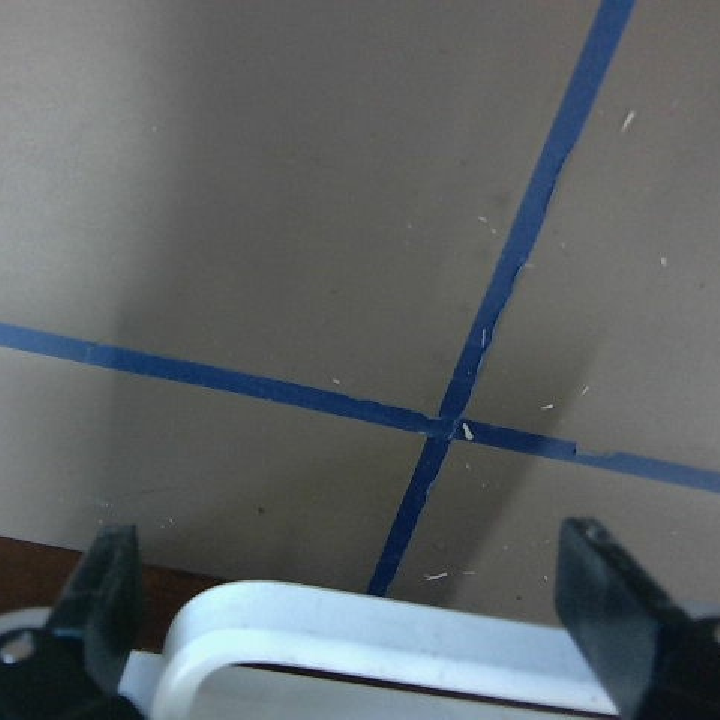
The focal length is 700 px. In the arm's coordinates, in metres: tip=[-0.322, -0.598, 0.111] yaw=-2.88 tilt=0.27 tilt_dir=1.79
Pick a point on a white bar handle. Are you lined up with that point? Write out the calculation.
White bar handle: pixel (407, 638)
Where the gripper would land: (348, 528)
Offset right in the image ~ 0.010 m
Offset up in the image ~ 0.002 m
Image right, in the arm's axes = (cos(yaw), sin(yaw)) = (cos(-2.88), sin(-2.88)) = (-0.966, -0.259)
Image up, in the arm's axes = (-sin(yaw), cos(yaw)) = (0.259, -0.966)
Move = offset right * image right + offset up * image up = 0.010 * (-0.966, -0.259) + 0.002 * (0.259, -0.966) = (-0.009, -0.005) m
New position = tip + move = (-0.322, -0.598) + (-0.009, -0.005) = (-0.331, -0.603) m
Distance to move = sqrt((-0.009)**2 + (-0.005)**2) = 0.010 m
Lined up (within 0.02 m)? 0.010 < 0.02, so yes
